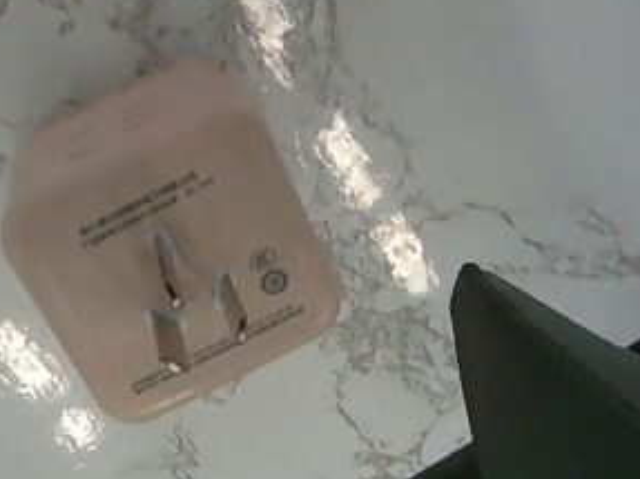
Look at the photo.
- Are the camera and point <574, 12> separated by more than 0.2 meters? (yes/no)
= yes
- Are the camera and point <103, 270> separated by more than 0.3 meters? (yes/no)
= no
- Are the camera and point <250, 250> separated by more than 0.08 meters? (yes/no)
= yes
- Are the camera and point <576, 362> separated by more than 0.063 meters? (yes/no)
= yes
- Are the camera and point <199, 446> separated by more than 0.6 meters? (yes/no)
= no
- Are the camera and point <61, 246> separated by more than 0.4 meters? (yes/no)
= no
